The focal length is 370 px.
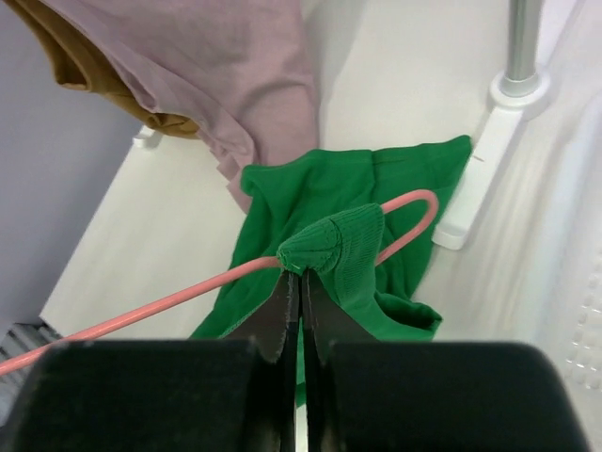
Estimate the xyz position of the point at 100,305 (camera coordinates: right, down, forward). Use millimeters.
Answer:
(-307, 113, 549)

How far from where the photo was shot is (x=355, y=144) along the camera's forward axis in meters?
0.459

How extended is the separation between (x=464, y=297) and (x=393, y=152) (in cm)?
18.0

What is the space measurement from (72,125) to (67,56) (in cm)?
21.1

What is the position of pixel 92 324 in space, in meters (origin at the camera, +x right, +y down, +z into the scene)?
(-0.315, 0.140, 0.542)

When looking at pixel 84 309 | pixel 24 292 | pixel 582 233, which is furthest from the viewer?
pixel 24 292

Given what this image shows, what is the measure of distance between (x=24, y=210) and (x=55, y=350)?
68.8 cm

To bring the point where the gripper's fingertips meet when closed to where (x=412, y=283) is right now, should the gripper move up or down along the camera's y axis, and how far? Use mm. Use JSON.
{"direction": "down", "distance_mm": 35}

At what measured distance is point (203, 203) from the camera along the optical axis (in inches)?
20.84

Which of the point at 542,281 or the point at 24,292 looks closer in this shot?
the point at 542,281

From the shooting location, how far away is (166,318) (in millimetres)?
490

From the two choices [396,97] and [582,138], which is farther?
[396,97]

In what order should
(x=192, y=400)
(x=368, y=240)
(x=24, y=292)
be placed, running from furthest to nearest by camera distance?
(x=24, y=292) > (x=368, y=240) > (x=192, y=400)

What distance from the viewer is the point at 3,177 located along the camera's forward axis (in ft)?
1.773

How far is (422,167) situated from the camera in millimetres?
406

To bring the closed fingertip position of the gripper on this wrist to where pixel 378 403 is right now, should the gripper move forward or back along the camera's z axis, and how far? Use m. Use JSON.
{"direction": "back", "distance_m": 0.118}

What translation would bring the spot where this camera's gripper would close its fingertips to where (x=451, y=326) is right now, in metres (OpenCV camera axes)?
(0.141, 0.072, 0.201)

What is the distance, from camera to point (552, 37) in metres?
0.383

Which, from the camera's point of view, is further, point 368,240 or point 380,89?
point 380,89

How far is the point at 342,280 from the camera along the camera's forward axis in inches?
6.30

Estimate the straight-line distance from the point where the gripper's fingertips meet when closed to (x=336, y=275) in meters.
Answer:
0.016

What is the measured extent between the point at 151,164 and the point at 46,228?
21.0 cm

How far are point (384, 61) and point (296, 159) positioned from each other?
0.184 meters

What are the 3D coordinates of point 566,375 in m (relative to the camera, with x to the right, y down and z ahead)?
(0.216, 0.120, 0.301)

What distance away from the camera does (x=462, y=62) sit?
0.436 metres

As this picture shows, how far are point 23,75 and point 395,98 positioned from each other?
1.719 ft

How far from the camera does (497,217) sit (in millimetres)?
365
